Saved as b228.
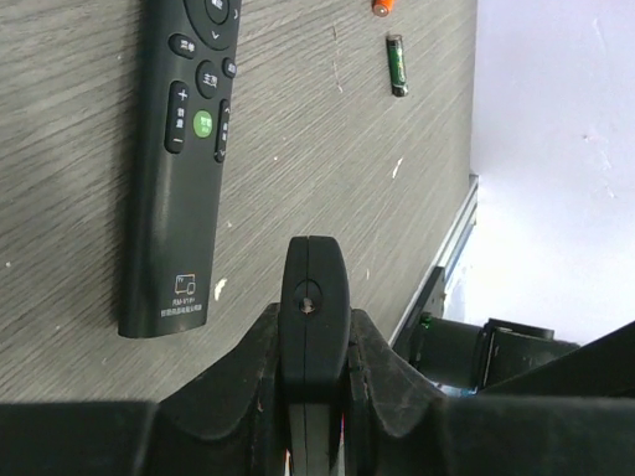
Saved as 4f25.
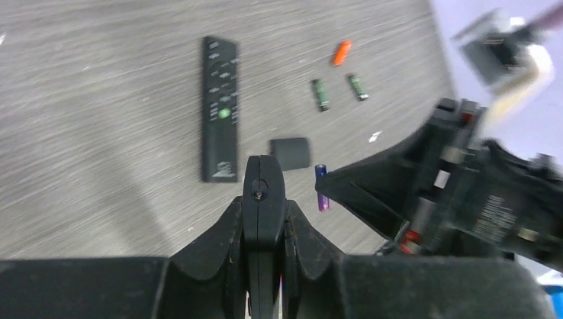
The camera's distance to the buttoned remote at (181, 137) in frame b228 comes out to 7 inches.
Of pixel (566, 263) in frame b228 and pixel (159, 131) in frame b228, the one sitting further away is pixel (566, 263) in frame b228.
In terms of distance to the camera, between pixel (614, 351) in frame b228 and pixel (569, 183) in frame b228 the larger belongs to pixel (569, 183) in frame b228.
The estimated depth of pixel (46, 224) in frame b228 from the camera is 6 inches.
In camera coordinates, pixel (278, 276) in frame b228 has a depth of 11 inches.
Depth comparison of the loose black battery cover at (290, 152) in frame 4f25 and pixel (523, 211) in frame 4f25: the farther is the loose black battery cover at (290, 152) in frame 4f25.
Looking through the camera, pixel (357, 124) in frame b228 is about 13 inches away.
